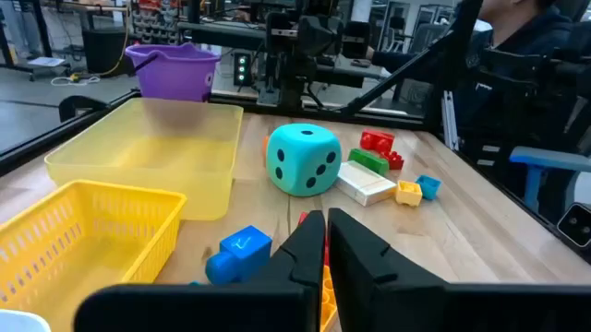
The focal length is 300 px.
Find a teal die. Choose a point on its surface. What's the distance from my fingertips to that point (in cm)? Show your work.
Where the fingertips would meet: pixel (325, 221), depth ≈ 11.0 cm
Teal die: pixel (303, 159), depth ≈ 37.7 cm
Forward = object depth − fingertip depth = 37.7 − 11.0 = 26.7 cm
Right of the fingertips ≈ -0.3 cm
Down from the fingertips ≈ -3.2 cm
Total distance = √(forward² + right² + down²) = √(26.7² + (-0.3)² + (-3.2)²) = 26.9 cm
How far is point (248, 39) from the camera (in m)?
1.161
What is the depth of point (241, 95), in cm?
79.1
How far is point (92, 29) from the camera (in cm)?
424.5
